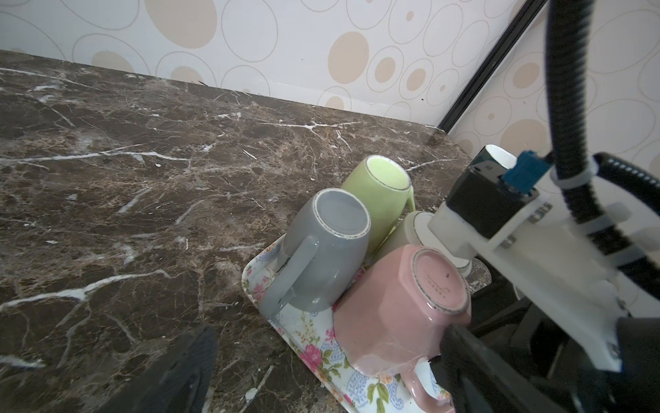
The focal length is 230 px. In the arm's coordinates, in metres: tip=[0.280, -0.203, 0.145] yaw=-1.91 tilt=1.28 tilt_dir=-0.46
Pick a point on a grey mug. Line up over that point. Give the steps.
Grey mug: pixel (328, 257)
Spot straight below the gripper: (265, 398)
Gap right in the image ~ 0.021 m
Gap up in the image ~ 0.071 m
Image right, in the arm's axes = (cos(yaw), sin(yaw)) = (cos(-1.91), sin(-1.91)) = (-0.333, -0.943)
Image up, in the arm's axes = (-sin(yaw), cos(yaw)) = (0.943, -0.333)
Move = gap right * image right + gap up * image up = 0.021 * (-0.333, -0.943) + 0.071 * (0.943, -0.333) = (0.060, -0.043) m
Goal = tip + move = (0.280, -0.203) + (0.060, -0.043) = (0.340, -0.246) m
Distance to move = sqrt(0.060**2 + (-0.043)**2) = 0.074 m
Lined up already (within 0.02 m)? 0.074 >= 0.02, so no
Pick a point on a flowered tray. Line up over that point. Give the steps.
Flowered tray: pixel (307, 343)
Spot straight below the gripper: (265, 398)
Gap right in the image ~ 0.031 m
Gap up in the image ~ 0.038 m
Image right, in the arm's axes = (cos(yaw), sin(yaw)) = (cos(-1.91), sin(-1.91)) = (-0.333, -0.943)
Image up, in the arm's axes = (-sin(yaw), cos(yaw)) = (0.943, -0.333)
Move = gap right * image right + gap up * image up = 0.031 * (-0.333, -0.943) + 0.038 * (0.943, -0.333) = (0.026, -0.042) m
Goal = tip + move = (0.280, -0.203) + (0.026, -0.042) = (0.306, -0.245) m
Distance to move = sqrt(0.026**2 + (-0.042)**2) = 0.049 m
Lined up already (within 0.02 m)? 0.049 >= 0.02, so no
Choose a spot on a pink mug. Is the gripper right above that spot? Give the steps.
Pink mug: pixel (393, 304)
Spot straight below the gripper: (265, 398)
Gap right in the image ~ 0.066 m
Gap up in the image ~ 0.039 m
Image right, in the arm's axes = (cos(yaw), sin(yaw)) = (cos(-1.91), sin(-1.91)) = (-0.333, -0.943)
Image up, in the arm's axes = (-sin(yaw), cos(yaw)) = (0.943, -0.333)
Move = gap right * image right + gap up * image up = 0.066 * (-0.333, -0.943) + 0.039 * (0.943, -0.333) = (0.015, -0.075) m
Goal = tip + move = (0.280, -0.203) + (0.015, -0.075) = (0.295, -0.278) m
Distance to move = sqrt(0.015**2 + (-0.075)**2) = 0.076 m
Lined up (within 0.02 m)? 0.076 >= 0.02, so no
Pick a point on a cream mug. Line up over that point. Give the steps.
Cream mug: pixel (411, 229)
Spot straight below the gripper: (265, 398)
Gap right in the image ~ 0.115 m
Gap up in the image ~ 0.124 m
Image right, in the arm's axes = (cos(yaw), sin(yaw)) = (cos(-1.91), sin(-1.91)) = (-0.333, -0.943)
Image up, in the arm's axes = (-sin(yaw), cos(yaw)) = (0.943, -0.333)
Move = gap right * image right + gap up * image up = 0.115 * (-0.333, -0.943) + 0.124 * (0.943, -0.333) = (0.079, -0.150) m
Goal = tip + move = (0.280, -0.203) + (0.079, -0.150) = (0.359, -0.353) m
Distance to move = sqrt(0.079**2 + (-0.150)**2) = 0.170 m
Lined up already (within 0.02 m)? 0.170 >= 0.02, so no
